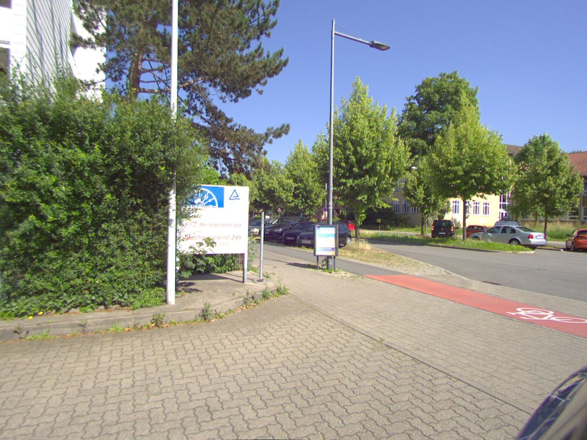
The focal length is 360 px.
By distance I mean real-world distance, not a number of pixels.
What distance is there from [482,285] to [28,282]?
33.5 feet

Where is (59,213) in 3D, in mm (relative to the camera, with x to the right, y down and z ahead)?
(-3033, -79, 4517)

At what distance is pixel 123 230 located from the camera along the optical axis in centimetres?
507

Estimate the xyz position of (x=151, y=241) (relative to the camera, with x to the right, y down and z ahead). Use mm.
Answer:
(-2155, 313, 5396)

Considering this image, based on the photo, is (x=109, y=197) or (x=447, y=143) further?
(x=447, y=143)

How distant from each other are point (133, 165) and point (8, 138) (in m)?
1.50

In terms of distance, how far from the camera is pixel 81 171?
179 inches

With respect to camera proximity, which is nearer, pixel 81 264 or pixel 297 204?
pixel 81 264

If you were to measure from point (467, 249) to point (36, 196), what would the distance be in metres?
20.5

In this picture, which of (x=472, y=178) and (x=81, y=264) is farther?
(x=472, y=178)

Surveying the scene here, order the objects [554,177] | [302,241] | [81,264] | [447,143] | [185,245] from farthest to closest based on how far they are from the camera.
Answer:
[554,177]
[447,143]
[302,241]
[185,245]
[81,264]

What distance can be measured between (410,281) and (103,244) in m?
7.51

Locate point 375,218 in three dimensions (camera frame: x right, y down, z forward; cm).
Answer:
(1213, -17, 5490)

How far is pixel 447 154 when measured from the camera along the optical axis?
22035mm

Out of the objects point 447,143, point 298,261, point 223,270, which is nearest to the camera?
point 223,270

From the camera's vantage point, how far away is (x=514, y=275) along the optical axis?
39.4 ft

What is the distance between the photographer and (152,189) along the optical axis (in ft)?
16.9

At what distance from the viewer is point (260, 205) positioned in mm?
53131

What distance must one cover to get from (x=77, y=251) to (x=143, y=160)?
160 centimetres

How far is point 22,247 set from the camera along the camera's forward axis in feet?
14.9

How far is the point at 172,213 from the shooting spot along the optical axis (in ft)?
18.1

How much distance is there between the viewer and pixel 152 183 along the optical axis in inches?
202

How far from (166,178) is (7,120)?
1956 millimetres
